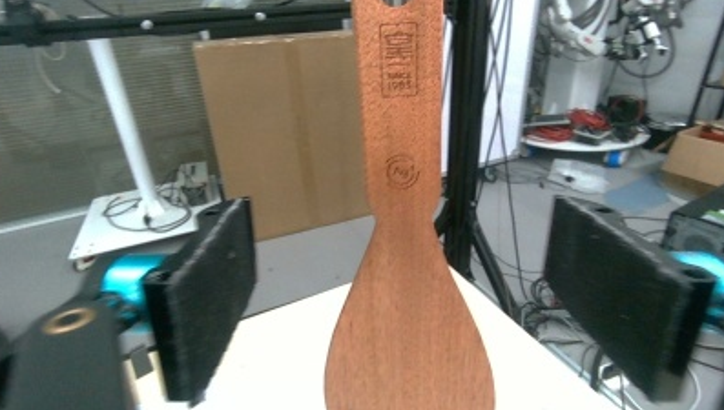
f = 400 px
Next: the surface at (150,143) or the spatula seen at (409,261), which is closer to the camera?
The spatula seen at (409,261).
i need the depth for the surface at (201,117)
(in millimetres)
2198 mm.
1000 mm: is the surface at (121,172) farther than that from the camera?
Yes.
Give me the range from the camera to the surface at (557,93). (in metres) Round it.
2.64 m.
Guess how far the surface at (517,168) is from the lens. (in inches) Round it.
98 in.
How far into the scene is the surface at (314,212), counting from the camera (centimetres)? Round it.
192 cm.
